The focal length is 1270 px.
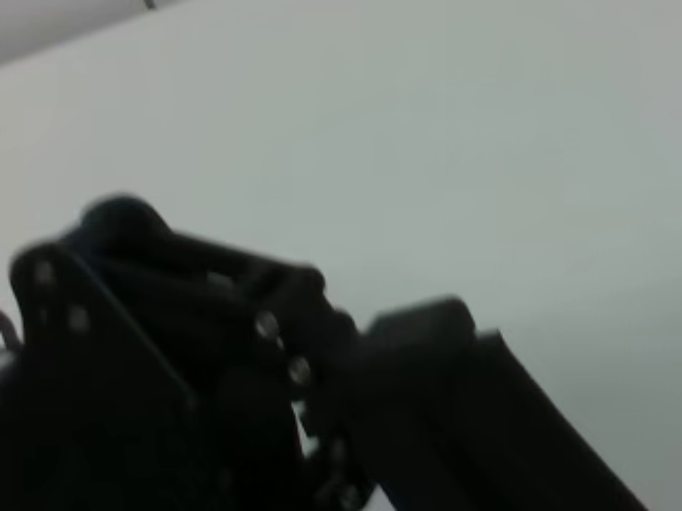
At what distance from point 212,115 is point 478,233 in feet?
0.443

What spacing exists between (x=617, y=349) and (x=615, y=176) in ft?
0.245

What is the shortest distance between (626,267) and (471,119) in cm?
9.6

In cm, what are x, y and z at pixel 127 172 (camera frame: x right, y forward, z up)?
(-8.0, 49.1, 3.1)

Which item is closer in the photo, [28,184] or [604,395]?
[604,395]

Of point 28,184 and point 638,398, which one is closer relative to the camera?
point 638,398

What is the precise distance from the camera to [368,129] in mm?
472

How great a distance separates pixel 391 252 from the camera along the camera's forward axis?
1.389 ft

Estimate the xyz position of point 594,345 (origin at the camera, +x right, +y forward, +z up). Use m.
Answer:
(0.075, 0.375, -0.027)

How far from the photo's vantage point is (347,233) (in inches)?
17.15

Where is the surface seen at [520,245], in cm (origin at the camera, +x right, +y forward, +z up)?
(5.8, 41.1, 0.3)

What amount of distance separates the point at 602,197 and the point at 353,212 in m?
0.086

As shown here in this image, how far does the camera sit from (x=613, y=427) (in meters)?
0.352

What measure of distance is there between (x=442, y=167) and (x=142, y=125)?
0.130 meters

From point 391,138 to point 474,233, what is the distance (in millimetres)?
63

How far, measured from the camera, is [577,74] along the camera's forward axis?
463 mm

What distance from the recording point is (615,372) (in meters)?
0.366

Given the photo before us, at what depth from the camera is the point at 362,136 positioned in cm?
47.1

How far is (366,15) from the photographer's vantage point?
524 millimetres

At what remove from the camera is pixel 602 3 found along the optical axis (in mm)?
489
